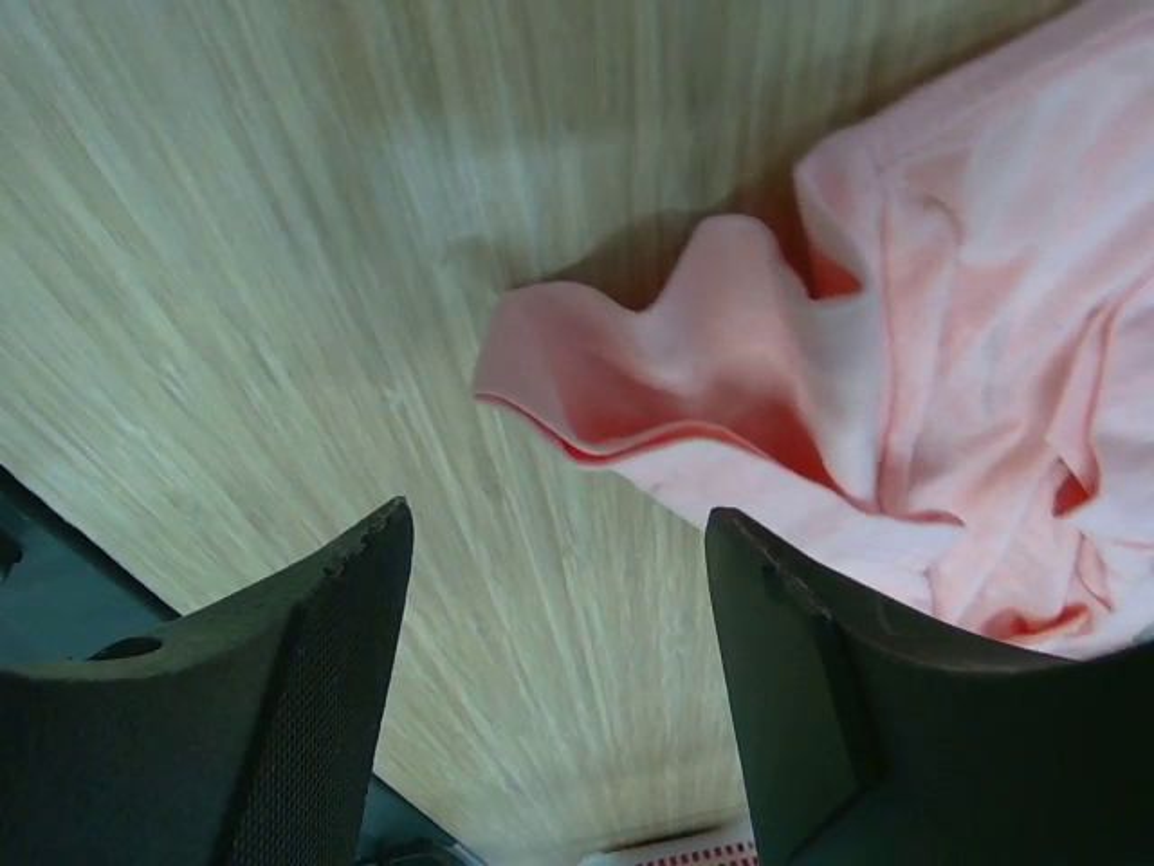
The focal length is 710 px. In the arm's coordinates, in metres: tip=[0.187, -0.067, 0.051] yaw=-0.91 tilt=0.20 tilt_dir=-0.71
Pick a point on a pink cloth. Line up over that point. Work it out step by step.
Pink cloth: pixel (931, 414)
Going straight down, the gripper lands at: (529, 378)
Gap right in the image ≈ 0.122 m
Gap up in the image ≈ -0.030 m
Image right, in the arm's axes = (cos(yaw), sin(yaw)) = (cos(-0.91), sin(-0.91)) = (0.614, -0.790)
Image up, in the arm's axes = (-sin(yaw), cos(yaw)) = (0.790, 0.614)
Move = gap right · image right + gap up · image up = 0.122 · (0.614, -0.790) + (-0.030) · (0.790, 0.614) = (0.051, -0.115) m
New position = tip + move = (0.187, -0.067) + (0.051, -0.115) = (0.238, -0.182) m
Length of the move = √(0.051² + (-0.115)²) = 0.126 m
Lined up before the move (within 0.02 m)? 0.126 ≥ 0.02, so no
